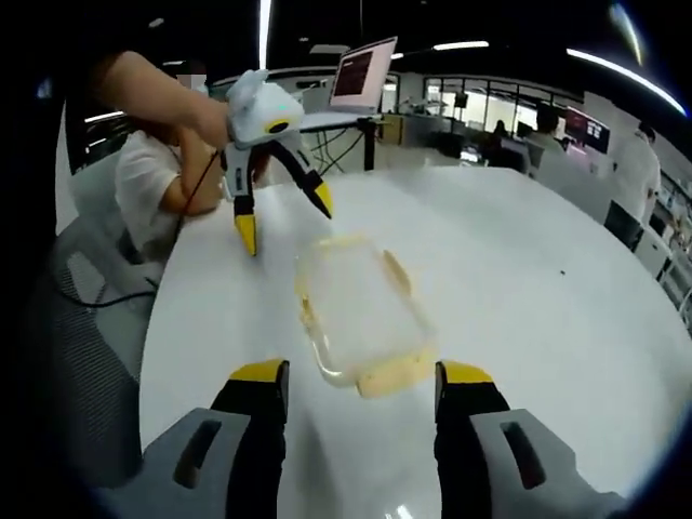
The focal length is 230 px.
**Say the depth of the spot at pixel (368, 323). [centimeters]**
Roughly 21.4 centimeters.

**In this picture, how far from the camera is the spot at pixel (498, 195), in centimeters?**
It's 50.4 centimeters away.

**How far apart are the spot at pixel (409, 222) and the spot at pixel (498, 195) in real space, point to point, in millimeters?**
Best guess: 344 millimeters.

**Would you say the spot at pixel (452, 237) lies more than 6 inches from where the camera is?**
yes

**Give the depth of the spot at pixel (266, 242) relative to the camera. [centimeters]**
The camera is 32.3 centimeters from the spot at pixel (266, 242).

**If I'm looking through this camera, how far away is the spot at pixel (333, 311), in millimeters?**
It's roughly 226 millimeters from the lens.

